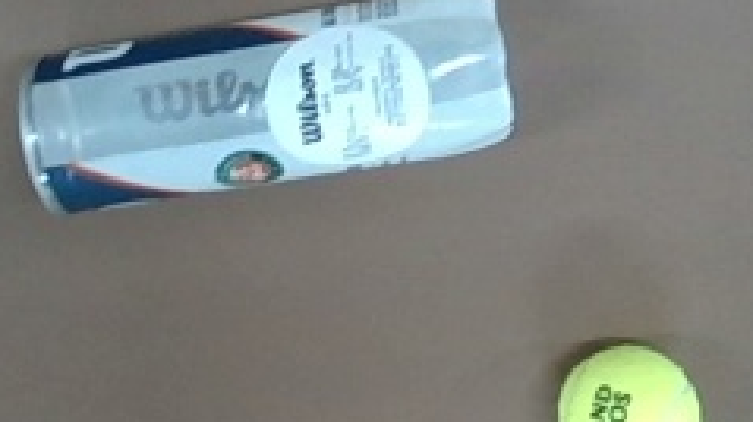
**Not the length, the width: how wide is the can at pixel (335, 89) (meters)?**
0.072 m

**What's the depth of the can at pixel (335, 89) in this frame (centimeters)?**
51.8 cm

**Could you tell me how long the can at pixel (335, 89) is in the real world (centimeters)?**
21.0 cm

